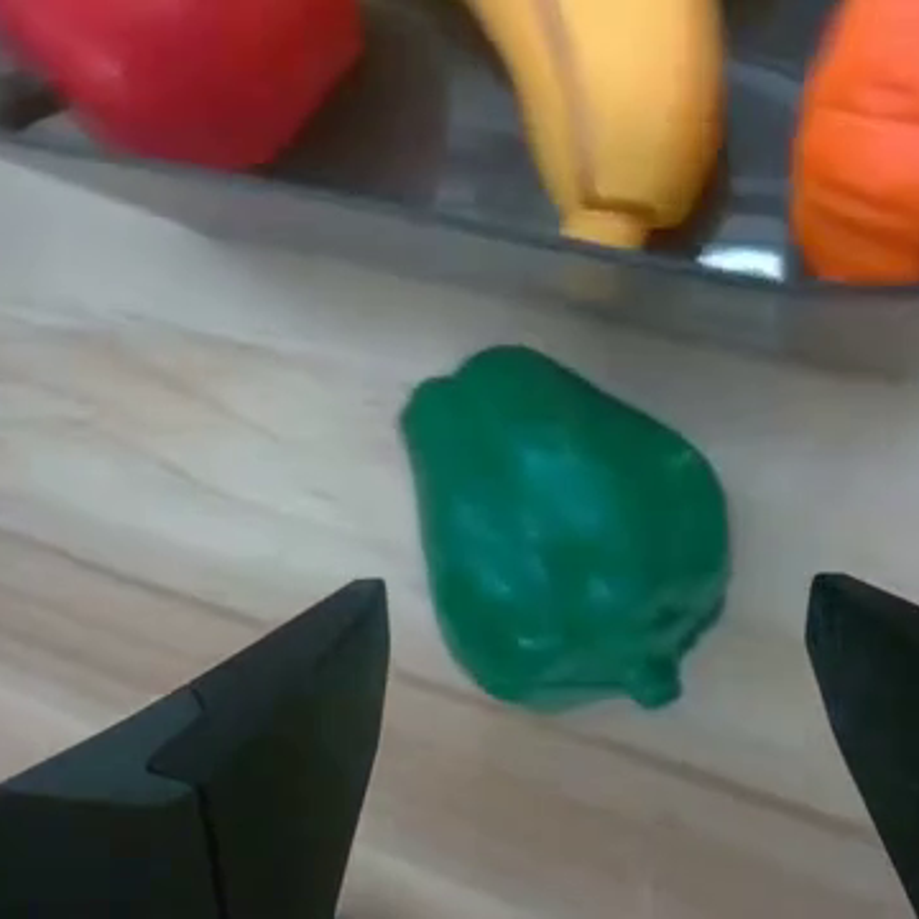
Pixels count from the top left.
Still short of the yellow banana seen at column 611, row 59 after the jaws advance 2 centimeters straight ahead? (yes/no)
Yes
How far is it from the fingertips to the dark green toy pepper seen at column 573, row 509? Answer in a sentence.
The gap between the jaw tips and the dark green toy pepper seen at column 573, row 509 is about 1.4 centimeters.
